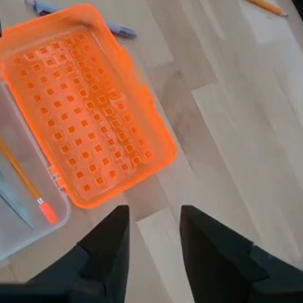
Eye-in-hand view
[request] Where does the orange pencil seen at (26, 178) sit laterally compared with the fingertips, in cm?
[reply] The lateral offset of the orange pencil seen at (26, 178) from the gripper fingertips is 12.6 centimeters to the left.
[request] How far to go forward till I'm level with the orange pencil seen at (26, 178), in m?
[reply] Counting only the direction the gripper points, the orange pencil seen at (26, 178) is ahead of the jaw tips by 0.213 meters.
